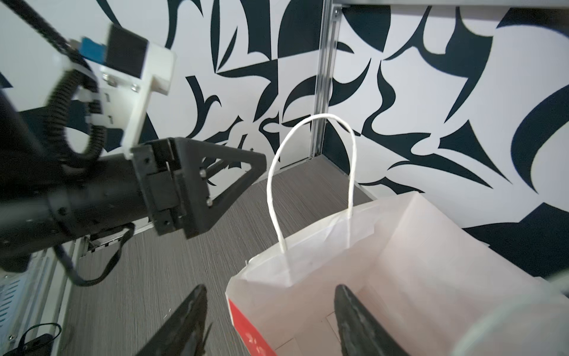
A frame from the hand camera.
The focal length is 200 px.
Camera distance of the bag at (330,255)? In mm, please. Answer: 213
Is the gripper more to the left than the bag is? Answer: Yep
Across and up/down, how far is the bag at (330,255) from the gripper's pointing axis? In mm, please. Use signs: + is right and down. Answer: 65, 76
